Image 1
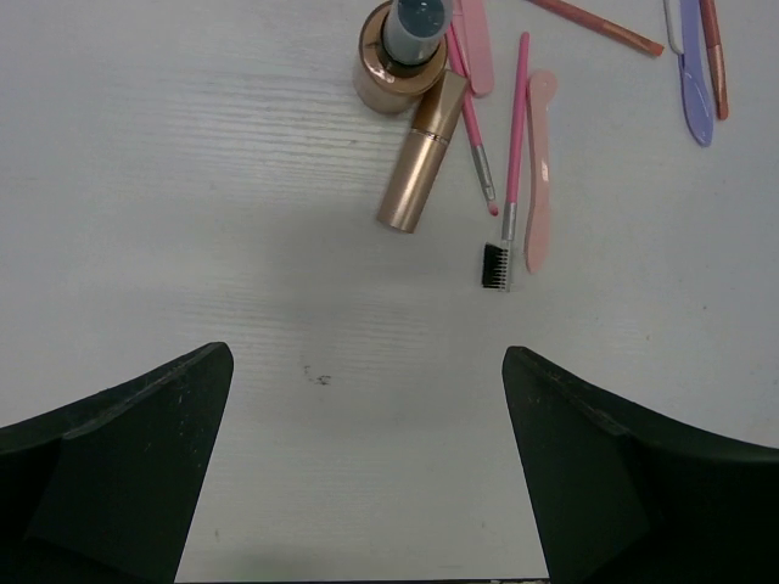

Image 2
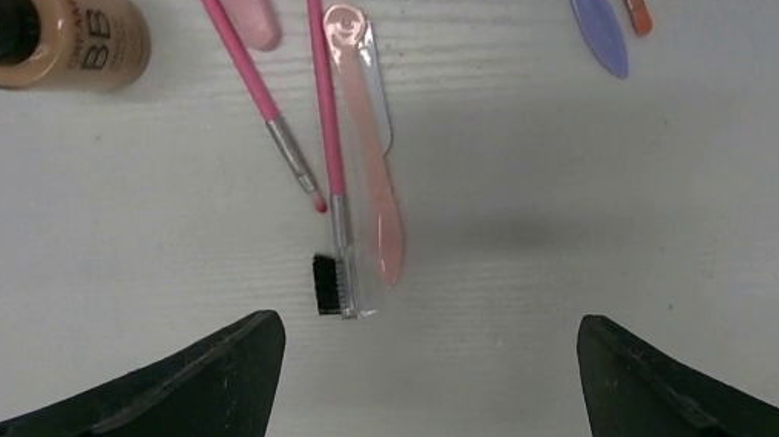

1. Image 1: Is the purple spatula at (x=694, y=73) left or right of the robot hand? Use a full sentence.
To center on the purple spatula at (x=694, y=73), the arm must translate right.
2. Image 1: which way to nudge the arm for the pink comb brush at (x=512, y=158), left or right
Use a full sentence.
With the gripper as reference, the pink comb brush at (x=512, y=158) sits to the right.
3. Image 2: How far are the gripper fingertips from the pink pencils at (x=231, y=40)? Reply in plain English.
Straight-line range from the fingertips to the pink pencils at (x=231, y=40): 13.2 centimeters.
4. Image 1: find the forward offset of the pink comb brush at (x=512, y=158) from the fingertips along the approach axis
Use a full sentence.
Along where the gripper points, the separation between its tips and the pink comb brush at (x=512, y=158) is 13.5 centimeters.
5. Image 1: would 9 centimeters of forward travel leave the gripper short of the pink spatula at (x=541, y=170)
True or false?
True.
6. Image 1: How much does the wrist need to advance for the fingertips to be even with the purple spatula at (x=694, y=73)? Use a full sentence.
Looking down the gripper's axis, the fingertips are behind the purple spatula at (x=694, y=73) by 17.2 centimeters.
